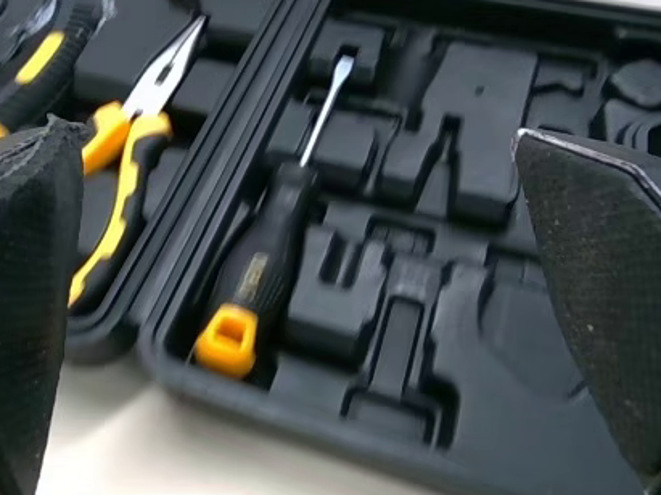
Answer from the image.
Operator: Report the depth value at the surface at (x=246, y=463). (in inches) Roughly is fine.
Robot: The camera is 7 inches from the surface at (x=246, y=463).
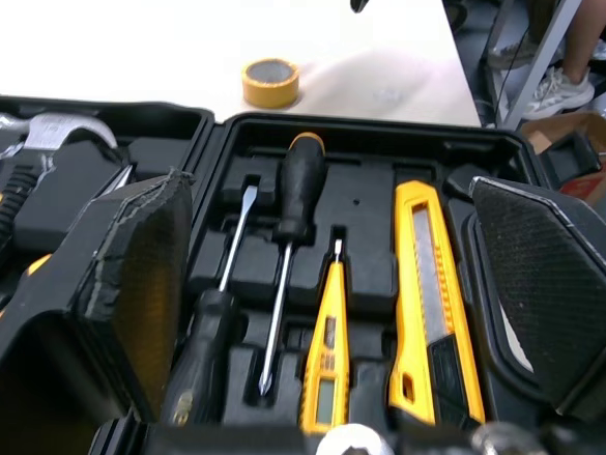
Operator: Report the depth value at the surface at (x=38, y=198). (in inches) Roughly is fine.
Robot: The camera is 8 inches from the surface at (x=38, y=198).
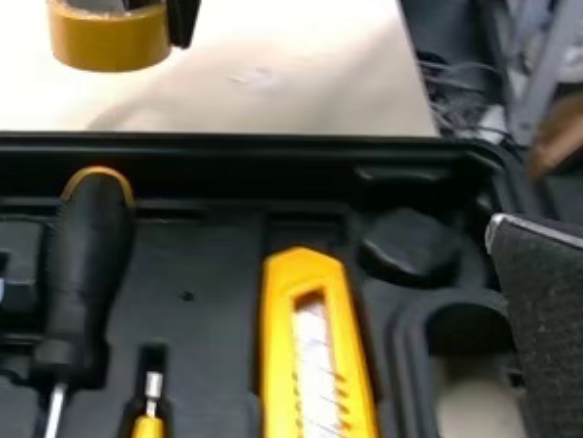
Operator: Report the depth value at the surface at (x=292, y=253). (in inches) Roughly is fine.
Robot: The camera is 9 inches from the surface at (x=292, y=253).
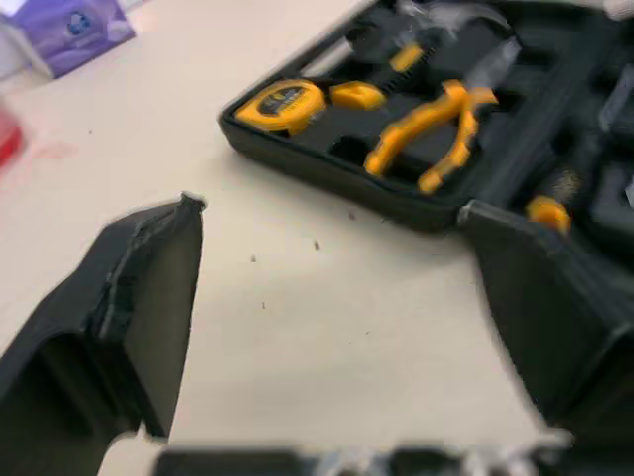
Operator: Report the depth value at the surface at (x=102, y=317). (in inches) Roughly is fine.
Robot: The camera is 2 inches from the surface at (x=102, y=317).
